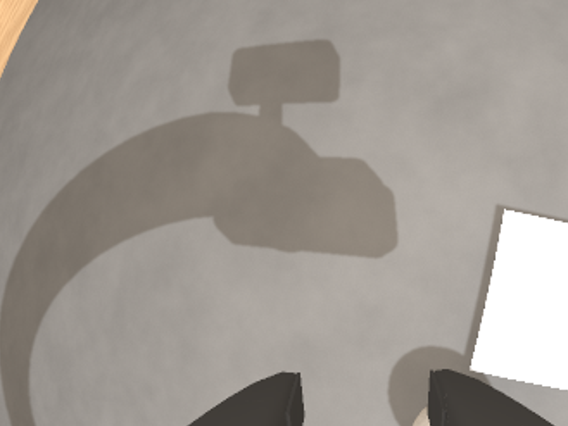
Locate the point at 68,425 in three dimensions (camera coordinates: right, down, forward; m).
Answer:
(-0.228, 0.197, 0.320)

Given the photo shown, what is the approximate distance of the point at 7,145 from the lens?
47.7cm

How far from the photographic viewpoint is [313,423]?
21.8 centimetres

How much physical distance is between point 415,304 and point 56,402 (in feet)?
1.198

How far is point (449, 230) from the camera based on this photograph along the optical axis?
0.208m

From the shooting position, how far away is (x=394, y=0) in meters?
0.258

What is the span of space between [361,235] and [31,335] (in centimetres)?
37.3

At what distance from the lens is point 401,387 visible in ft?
0.658

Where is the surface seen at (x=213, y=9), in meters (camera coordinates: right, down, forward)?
(-0.073, -0.188, 0.336)

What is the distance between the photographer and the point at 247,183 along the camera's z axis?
272mm

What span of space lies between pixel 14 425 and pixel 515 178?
578 millimetres

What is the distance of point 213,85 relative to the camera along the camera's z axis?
309 mm

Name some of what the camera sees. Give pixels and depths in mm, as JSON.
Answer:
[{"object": "tile", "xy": [561, 306], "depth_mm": 164}]

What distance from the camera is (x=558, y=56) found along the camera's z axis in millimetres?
199
